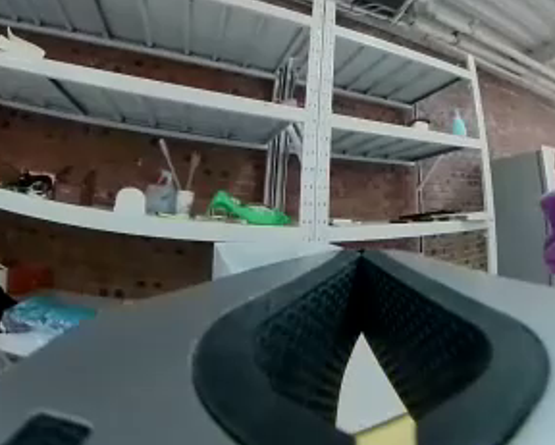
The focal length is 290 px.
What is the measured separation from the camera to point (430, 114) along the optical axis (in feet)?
6.55

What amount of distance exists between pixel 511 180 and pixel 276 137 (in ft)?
6.15

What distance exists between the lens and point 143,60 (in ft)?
4.72

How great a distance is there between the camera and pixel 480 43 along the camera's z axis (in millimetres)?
1798

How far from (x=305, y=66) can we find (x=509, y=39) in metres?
2.58

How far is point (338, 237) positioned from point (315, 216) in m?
0.12

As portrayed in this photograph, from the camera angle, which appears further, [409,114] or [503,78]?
[503,78]

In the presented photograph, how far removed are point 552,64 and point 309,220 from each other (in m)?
3.87

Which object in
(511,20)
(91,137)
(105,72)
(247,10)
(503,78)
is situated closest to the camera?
(105,72)

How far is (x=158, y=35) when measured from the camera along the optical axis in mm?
1270

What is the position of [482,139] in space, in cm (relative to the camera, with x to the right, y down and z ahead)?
(109.1, -38.1, 126.8)

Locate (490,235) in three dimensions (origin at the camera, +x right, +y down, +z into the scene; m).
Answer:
(1.059, 0.143, 1.286)

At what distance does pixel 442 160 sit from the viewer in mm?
2031

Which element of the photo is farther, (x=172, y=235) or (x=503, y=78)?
(x=503, y=78)

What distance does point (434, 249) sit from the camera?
201.2 cm

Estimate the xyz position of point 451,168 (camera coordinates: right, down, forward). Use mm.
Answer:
(1394, -364, 2065)

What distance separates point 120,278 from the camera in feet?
4.98

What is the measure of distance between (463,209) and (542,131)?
6.439 feet

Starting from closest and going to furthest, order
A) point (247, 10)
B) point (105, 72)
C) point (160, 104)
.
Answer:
point (105, 72)
point (247, 10)
point (160, 104)

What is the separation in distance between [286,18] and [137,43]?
901mm

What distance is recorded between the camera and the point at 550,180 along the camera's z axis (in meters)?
1.56

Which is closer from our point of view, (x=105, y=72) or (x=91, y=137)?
(x=105, y=72)

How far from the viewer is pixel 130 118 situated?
136.3cm
